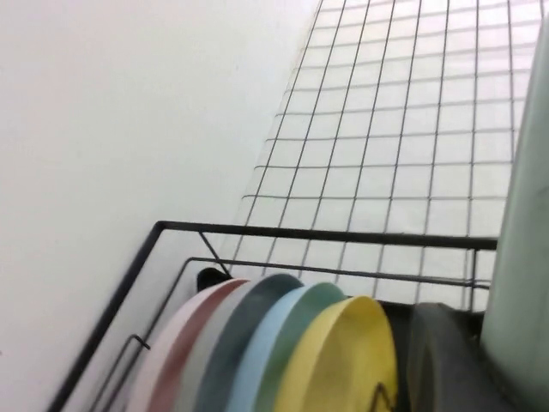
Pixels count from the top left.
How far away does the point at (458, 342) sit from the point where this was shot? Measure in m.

0.094

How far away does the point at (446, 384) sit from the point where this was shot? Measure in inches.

3.2

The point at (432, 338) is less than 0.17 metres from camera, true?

Yes

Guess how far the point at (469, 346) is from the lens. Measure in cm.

9.3

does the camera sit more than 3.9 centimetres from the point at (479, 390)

Yes

